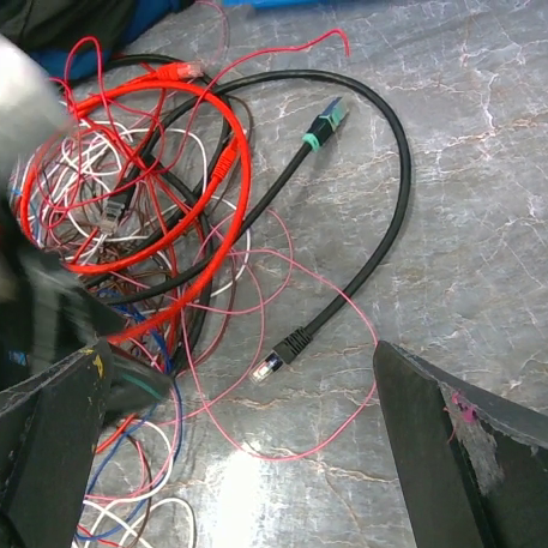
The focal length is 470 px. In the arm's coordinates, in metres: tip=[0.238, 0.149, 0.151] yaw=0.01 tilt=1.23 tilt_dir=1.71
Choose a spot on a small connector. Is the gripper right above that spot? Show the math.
Small connector: pixel (329, 120)
Where the gripper would land: (328, 399)
Gap right in the picture: about 0.016 m
Gap up in the picture: about 0.178 m
Picture right, in the arm's axes = (cos(yaw), sin(yaw)) = (cos(0.01), sin(0.01)) = (1.000, 0.010)
Picture up, in the arm's axes = (-sin(yaw), cos(yaw)) = (-0.010, 1.000)
Move = gap right * picture right + gap up * picture up = 0.016 * (1.000, 0.010) + 0.178 * (-0.010, 1.000) = (0.014, 0.178) m
New position = tip + move = (0.238, 0.149) + (0.014, 0.178) = (0.252, 0.327) m
Length of the move = sqrt(0.014^2 + 0.178^2) = 0.179 m
Lined up (within 0.02 m)? 0.179 >= 0.02, so no
